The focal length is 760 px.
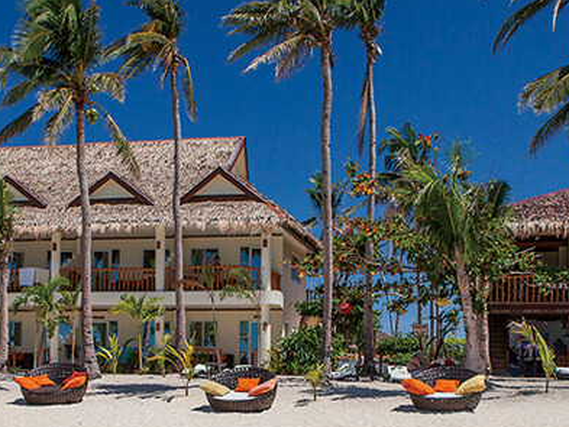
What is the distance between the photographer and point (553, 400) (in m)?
13.9

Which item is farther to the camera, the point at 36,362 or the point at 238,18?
the point at 36,362

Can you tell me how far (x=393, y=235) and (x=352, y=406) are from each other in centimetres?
529

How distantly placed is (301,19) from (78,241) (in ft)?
37.9

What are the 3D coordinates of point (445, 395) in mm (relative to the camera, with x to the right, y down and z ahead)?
(2654, 3019, 12504)

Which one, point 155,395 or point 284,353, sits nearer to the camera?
point 155,395

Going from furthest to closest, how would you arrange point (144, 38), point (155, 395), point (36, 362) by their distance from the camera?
1. point (36, 362)
2. point (144, 38)
3. point (155, 395)

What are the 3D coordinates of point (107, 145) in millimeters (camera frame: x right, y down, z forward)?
(-6146, -2359, 26288)

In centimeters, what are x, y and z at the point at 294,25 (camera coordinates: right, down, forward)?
(20, -388, 1602)

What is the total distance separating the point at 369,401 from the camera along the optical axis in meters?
13.8

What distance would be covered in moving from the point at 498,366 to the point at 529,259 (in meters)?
5.84

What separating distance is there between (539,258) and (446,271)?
3.82 metres

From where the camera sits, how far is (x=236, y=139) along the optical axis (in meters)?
25.7

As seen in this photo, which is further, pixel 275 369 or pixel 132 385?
pixel 275 369

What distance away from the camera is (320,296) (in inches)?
920

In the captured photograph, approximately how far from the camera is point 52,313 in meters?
19.5

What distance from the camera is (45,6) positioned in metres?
17.1

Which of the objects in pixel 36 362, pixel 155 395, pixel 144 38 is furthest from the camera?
pixel 36 362

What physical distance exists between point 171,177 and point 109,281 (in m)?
3.82

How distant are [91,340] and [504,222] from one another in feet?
32.3

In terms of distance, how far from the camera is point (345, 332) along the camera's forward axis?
68.5 feet

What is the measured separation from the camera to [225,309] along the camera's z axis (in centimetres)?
2210

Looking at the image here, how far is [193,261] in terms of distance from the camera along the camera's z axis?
916 inches
